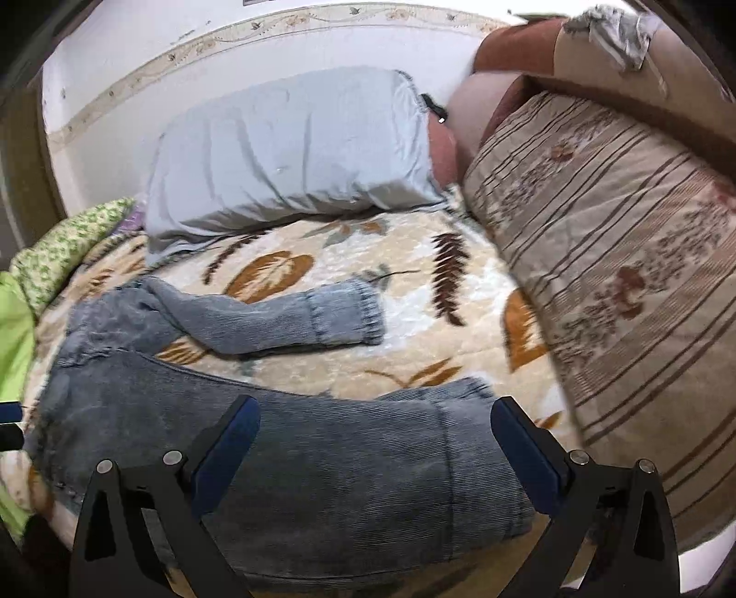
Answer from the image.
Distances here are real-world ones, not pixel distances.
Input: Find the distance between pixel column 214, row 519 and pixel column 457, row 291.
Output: Approximately 36.1 cm.
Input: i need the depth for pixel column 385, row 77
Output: Approximately 48.4 cm.
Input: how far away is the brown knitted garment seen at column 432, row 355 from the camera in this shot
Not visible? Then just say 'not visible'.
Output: not visible
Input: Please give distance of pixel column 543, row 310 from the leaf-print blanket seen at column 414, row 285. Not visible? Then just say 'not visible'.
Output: Approximately 17.0 cm.
